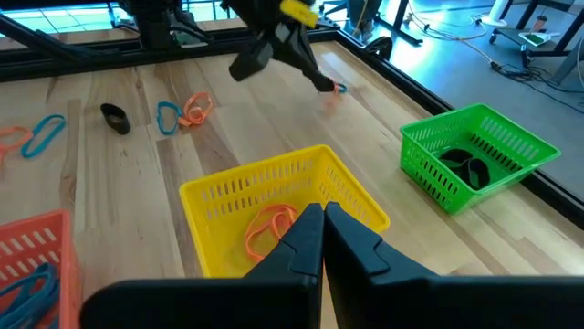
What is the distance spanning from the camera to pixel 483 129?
399mm

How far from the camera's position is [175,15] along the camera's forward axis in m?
0.55

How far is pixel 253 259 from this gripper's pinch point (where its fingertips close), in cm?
17.9

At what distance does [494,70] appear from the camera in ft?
8.46

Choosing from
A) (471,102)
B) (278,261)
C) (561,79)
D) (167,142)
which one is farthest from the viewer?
(561,79)

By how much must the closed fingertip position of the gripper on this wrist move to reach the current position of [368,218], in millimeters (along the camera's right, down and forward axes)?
(53, 31, 157)

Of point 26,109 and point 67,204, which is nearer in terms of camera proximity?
point 67,204

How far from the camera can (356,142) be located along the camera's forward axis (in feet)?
1.34

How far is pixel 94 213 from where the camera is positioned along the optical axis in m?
0.29

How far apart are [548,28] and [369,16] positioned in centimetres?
189.4

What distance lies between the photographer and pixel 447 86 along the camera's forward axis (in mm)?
2314

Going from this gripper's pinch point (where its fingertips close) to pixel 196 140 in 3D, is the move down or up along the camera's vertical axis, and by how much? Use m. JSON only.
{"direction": "up", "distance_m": 0.050}

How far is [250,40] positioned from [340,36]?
0.20 metres

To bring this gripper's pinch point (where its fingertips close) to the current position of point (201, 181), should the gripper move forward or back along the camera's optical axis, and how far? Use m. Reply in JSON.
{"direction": "forward", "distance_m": 0.154}

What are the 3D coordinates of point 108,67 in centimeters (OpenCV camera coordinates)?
(-32.0, -16.4, 49.6)

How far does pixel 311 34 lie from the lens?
631mm

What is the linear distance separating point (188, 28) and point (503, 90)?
101.51 inches

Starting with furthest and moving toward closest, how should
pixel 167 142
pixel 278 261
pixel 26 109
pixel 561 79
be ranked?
pixel 561 79 → pixel 26 109 → pixel 167 142 → pixel 278 261

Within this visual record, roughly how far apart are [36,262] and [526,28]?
12.853ft

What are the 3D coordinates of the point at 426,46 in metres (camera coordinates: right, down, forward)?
(1.259, -1.145, 2.857)

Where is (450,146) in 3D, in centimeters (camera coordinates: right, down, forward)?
(21.3, -2.4, 40.9)

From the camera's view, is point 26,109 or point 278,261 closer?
point 278,261

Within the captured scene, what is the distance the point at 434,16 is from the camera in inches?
133.16

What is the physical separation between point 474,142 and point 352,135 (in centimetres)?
17.0

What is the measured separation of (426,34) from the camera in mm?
3034

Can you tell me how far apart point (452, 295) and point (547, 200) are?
1.406 feet

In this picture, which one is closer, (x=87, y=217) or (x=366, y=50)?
(x=87, y=217)
